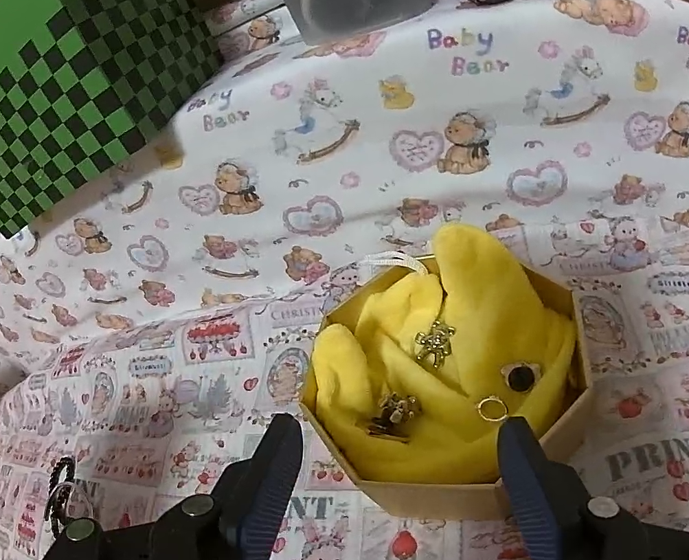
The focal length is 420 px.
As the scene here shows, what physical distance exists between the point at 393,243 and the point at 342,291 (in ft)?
0.145

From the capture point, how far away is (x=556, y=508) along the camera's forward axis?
0.066 metres

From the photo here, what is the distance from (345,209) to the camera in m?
0.246

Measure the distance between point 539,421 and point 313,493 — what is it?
0.109 m

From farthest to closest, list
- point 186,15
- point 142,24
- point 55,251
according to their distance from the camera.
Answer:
point 55,251, point 186,15, point 142,24

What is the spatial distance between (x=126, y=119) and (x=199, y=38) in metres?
0.112

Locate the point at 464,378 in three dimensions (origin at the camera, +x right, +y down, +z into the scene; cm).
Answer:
(5.4, 4.4, 18.0)

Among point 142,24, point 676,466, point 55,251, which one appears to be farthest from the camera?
point 55,251

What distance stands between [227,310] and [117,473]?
0.142 meters

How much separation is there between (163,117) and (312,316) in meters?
0.149

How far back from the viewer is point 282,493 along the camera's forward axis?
3.57 inches

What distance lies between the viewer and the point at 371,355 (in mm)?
206

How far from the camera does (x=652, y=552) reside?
0.051 metres

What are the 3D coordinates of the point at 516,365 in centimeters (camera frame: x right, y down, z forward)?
(7.4, 3.7, 16.9)

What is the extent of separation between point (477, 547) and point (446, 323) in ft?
0.351

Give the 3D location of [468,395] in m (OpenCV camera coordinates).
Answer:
(0.053, 0.050, 0.173)

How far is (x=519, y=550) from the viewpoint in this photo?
0.125 metres

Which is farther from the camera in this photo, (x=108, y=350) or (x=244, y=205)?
(x=108, y=350)

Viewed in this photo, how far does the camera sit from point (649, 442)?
0.129 metres

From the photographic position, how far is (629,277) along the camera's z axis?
0.649 feet

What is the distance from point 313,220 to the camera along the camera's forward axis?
25.1 cm

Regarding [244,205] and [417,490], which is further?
[244,205]
